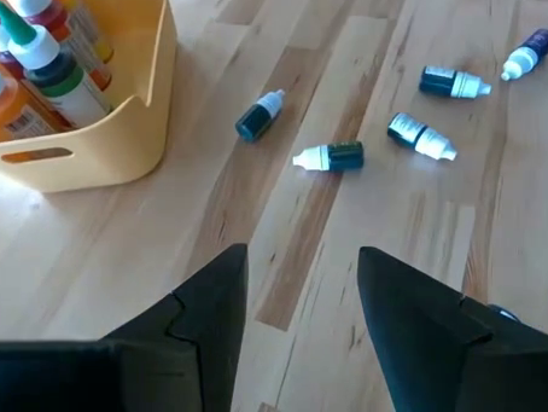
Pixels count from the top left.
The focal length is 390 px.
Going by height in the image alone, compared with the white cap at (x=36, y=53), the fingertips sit lower.
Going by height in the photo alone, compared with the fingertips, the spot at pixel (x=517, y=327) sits lower.
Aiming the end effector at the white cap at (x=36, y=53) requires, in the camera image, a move up.
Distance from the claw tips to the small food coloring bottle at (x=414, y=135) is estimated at 19.3 cm.
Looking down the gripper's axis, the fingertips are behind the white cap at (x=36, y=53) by 17.5 cm.
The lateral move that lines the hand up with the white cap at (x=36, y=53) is 16.7 cm to the left.
